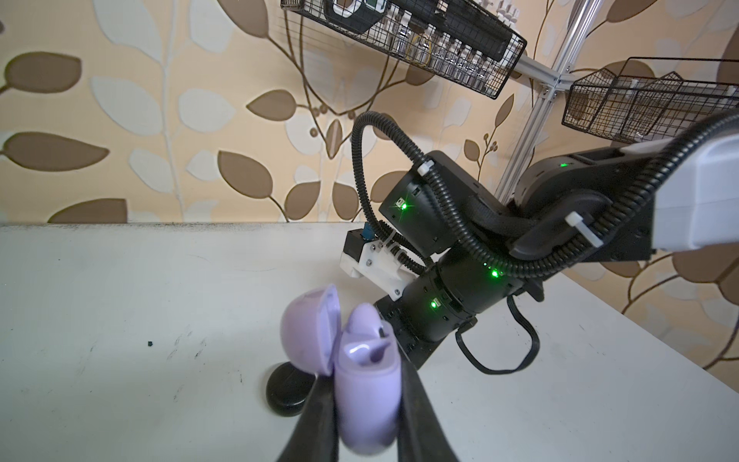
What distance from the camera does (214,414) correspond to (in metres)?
0.238

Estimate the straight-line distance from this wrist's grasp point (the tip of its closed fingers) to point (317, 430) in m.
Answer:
0.032

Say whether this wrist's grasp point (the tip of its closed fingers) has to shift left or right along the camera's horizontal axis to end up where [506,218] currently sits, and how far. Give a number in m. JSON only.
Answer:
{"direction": "right", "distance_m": 0.096}

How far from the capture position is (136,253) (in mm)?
380

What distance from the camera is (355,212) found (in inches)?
25.87

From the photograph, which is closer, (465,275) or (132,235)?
(465,275)

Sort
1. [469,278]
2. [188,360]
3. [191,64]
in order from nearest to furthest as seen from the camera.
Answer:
[469,278]
[188,360]
[191,64]

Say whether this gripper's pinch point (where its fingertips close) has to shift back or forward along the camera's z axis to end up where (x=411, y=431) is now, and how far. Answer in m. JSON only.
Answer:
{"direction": "back", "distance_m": 0.027}

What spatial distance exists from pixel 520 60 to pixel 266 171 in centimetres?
64.2

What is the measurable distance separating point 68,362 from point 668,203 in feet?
1.576

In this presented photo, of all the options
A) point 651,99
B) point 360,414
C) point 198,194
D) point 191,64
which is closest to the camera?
point 360,414

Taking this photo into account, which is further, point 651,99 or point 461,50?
point 651,99

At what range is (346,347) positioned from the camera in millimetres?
79

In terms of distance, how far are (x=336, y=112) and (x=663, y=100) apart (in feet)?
2.169

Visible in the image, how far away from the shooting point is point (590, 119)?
0.631 metres

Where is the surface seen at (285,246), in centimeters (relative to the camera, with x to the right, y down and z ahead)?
(-15.6, 2.8, 48.1)

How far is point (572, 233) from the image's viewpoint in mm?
153

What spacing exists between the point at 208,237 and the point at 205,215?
81 mm

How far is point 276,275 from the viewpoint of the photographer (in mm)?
413

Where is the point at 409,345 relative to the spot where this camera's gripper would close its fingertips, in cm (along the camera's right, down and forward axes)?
(3.8, 4.7, 14.2)

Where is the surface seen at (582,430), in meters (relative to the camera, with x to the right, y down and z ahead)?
(0.257, 0.225, 0.310)

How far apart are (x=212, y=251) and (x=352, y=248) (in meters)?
0.271

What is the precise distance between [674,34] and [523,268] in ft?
2.490

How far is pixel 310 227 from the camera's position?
1.826 ft

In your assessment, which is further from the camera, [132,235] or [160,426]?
[132,235]

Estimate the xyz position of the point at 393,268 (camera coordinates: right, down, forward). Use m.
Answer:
(0.027, 0.038, 0.280)

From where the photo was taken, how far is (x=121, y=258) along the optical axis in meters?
0.366
